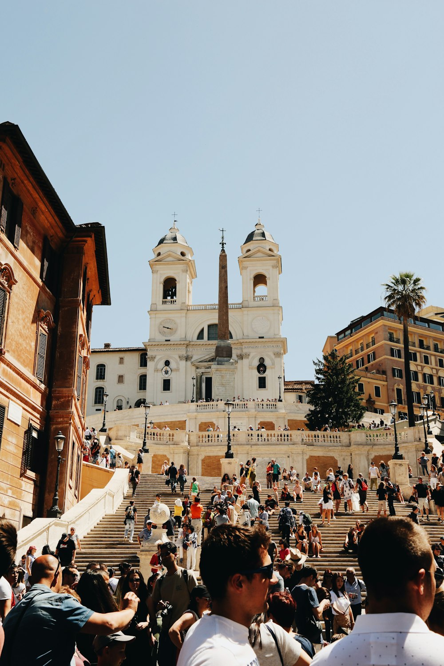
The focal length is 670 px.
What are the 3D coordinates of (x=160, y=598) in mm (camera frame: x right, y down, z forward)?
(-678, 2949, 7488)

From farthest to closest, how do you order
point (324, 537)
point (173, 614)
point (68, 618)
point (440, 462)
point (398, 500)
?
point (440, 462)
point (398, 500)
point (324, 537)
point (173, 614)
point (68, 618)

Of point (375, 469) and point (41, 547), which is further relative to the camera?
point (375, 469)

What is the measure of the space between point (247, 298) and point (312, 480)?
49.2 metres

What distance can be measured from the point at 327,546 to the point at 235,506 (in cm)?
422

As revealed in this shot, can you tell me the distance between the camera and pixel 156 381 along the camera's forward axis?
244 feet

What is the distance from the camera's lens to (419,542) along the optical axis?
2.77 meters

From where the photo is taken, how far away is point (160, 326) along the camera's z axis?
77.9 m

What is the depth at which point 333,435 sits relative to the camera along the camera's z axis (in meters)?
42.2

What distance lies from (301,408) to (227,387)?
29.4 feet

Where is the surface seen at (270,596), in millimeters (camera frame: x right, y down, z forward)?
(381, 2068, 5285)

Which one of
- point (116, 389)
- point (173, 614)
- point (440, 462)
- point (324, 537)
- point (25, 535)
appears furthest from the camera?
point (116, 389)

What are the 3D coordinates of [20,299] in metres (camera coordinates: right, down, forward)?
(-6.67, -1.11, 22.36)

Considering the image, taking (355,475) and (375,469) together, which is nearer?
(375,469)

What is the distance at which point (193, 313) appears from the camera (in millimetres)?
78562

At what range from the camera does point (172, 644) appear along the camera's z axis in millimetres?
6570

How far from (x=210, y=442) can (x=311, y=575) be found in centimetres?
3277

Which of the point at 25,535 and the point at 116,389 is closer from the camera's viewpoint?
the point at 25,535

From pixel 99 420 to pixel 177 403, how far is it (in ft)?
31.1

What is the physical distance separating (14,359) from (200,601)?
55.1 feet

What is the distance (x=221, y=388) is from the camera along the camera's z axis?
67.9 metres

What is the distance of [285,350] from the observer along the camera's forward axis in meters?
77.2

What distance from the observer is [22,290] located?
74.0 feet
